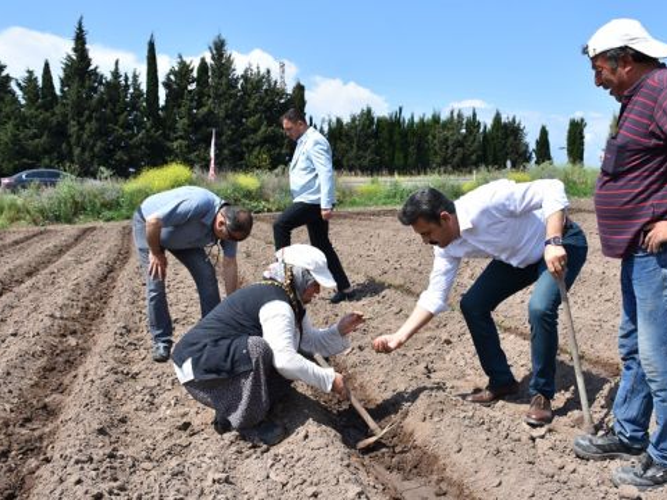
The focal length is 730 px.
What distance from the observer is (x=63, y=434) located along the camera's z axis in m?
4.00

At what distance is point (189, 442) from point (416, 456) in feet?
3.93

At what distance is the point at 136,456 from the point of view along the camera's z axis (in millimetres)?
3738

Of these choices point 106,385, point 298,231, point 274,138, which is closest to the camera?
point 106,385

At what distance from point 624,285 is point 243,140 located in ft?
102

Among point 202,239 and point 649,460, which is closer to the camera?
point 649,460

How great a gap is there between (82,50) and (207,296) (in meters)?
30.2

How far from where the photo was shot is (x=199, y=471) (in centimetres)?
352

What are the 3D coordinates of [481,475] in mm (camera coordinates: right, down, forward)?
(691, 1054, 3377)

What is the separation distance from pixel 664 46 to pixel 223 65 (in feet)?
108

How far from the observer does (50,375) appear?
522cm

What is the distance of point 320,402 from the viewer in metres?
4.46

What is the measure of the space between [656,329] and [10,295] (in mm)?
6948

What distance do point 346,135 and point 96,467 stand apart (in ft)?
107

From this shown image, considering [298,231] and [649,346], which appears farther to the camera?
[298,231]

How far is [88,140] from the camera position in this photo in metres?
31.3

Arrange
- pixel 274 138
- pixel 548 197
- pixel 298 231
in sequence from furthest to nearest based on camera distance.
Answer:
pixel 274 138 > pixel 298 231 > pixel 548 197

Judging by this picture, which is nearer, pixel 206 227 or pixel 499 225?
pixel 499 225

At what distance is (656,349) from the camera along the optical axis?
2854mm

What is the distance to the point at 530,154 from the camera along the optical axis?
124 feet

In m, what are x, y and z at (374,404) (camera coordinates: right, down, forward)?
(0.25, 0.94, 4.43)

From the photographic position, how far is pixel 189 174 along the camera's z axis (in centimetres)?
2103

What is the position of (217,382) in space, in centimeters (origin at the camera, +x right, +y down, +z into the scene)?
(-59, 68, 375)
